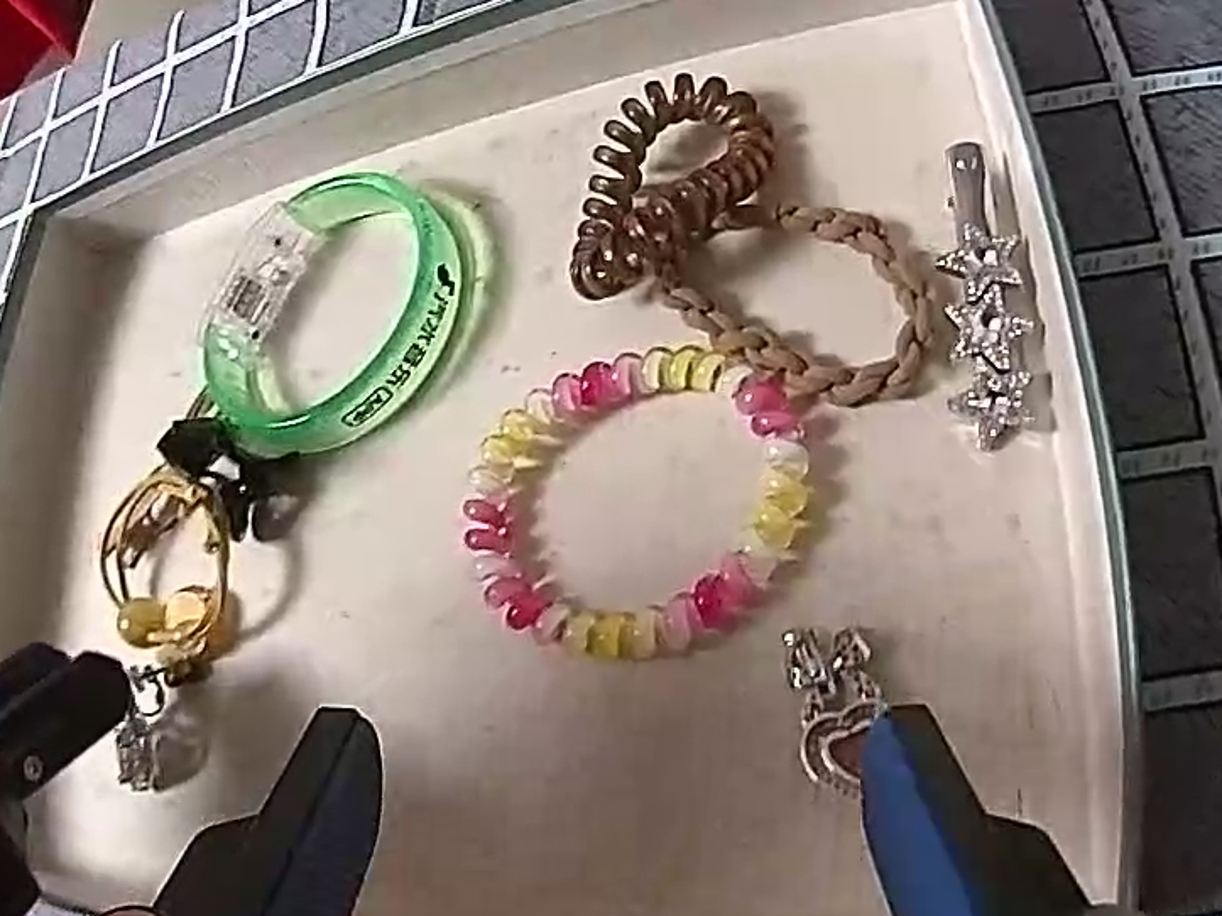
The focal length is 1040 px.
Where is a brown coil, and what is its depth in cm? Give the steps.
Position in the image: (639, 227)
Endpoints: (571, 259), (748, 94)
Span in the image = √((748 − 571)² + (259 − 94)²) = 242 px
Actual span ≈ 5.5 cm
Distance from the camera = focal length × actual span ÷ span in the image = 1040 × 5.5 ÷ 242 = 23.6 cm
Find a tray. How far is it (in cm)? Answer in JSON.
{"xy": [582, 813], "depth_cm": 19.3}
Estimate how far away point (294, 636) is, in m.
0.234
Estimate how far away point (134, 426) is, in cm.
28.5
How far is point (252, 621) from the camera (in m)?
0.241
